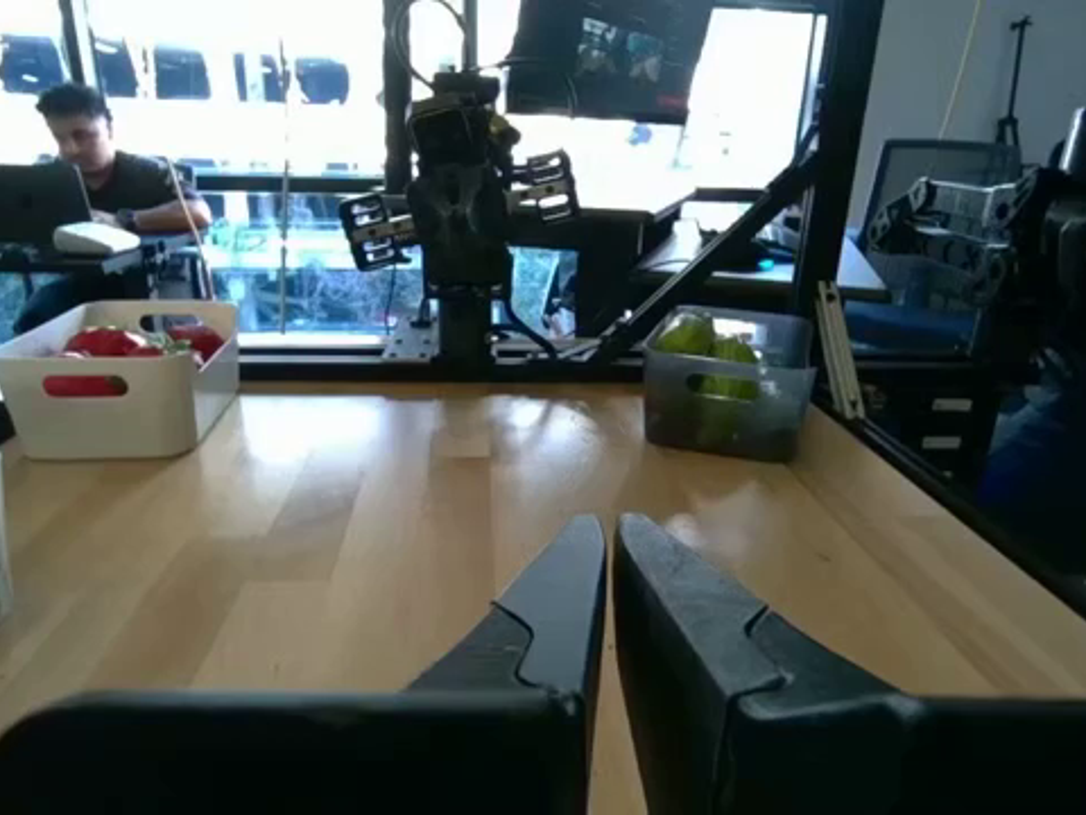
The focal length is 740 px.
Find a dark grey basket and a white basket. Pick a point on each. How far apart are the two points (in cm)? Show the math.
Dark grey basket: at (722, 426), depth ≈ 60.3 cm
White basket: at (154, 422), depth ≈ 55.7 cm
Gap across the image ≈ 44.5 cm
Depth gap = 60.3 - 55.7 = 4.6 cm
Total distance = sqrt(gap across the image^2 + depth gap^2) = sqrt(44.5^2 + 4.6^2) = 44.7 cm
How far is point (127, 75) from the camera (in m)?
3.15
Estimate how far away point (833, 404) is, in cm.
74.6
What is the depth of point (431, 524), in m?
0.49
